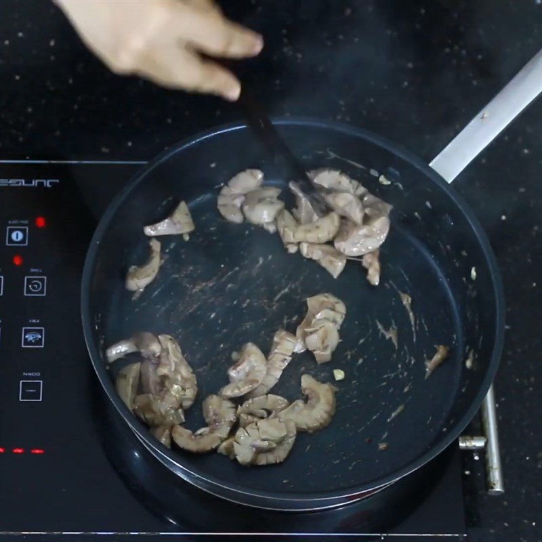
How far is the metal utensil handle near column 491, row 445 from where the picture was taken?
around 0.789 meters
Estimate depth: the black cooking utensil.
around 0.863 meters
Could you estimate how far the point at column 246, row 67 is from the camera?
around 0.930 meters
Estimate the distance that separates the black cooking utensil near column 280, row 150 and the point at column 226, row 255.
around 0.087 meters
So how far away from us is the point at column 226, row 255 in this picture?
around 0.879 meters
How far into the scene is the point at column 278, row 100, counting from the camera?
around 0.921 meters
